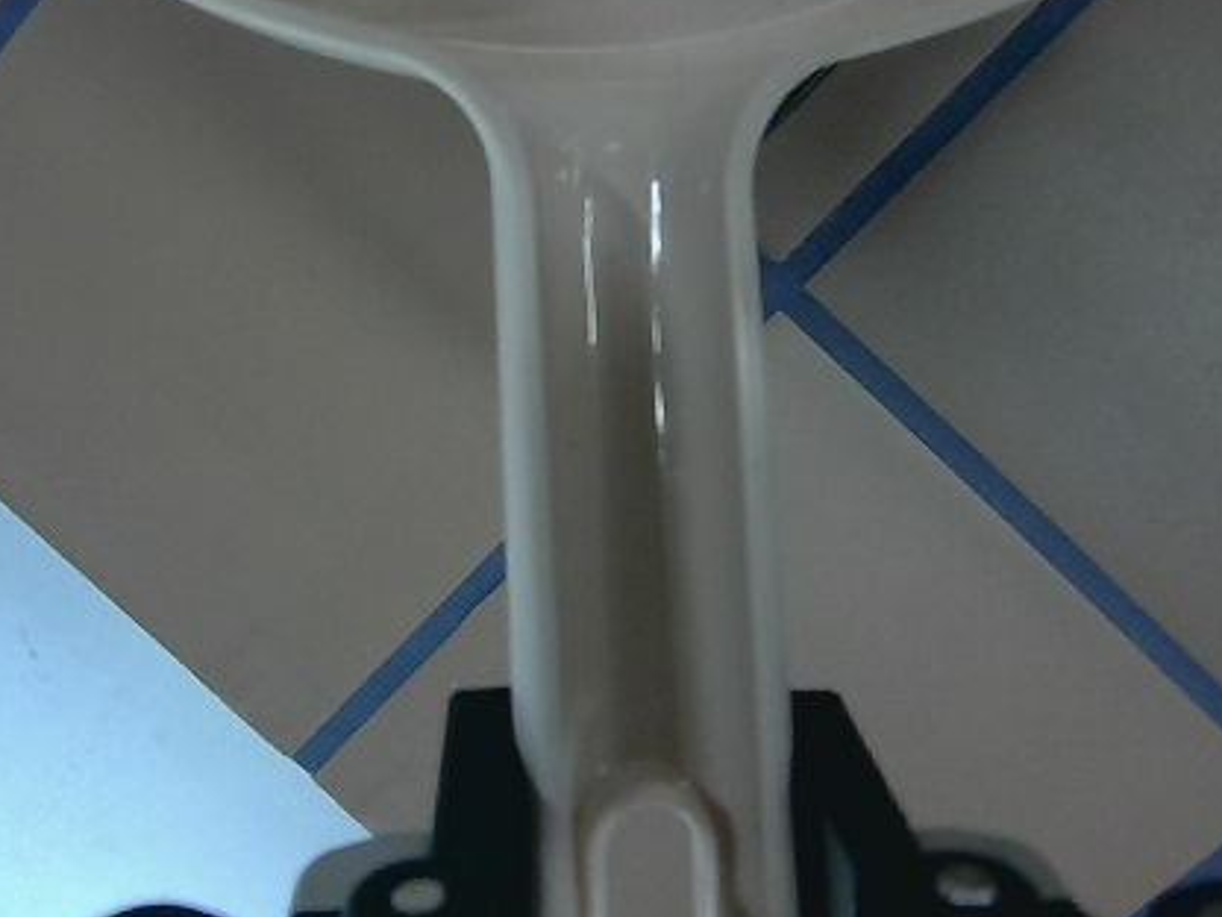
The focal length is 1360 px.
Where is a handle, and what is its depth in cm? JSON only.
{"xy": [653, 721], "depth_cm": 14.0}
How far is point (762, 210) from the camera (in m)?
0.414
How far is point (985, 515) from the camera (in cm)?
42.6
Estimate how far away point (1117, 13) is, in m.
0.392
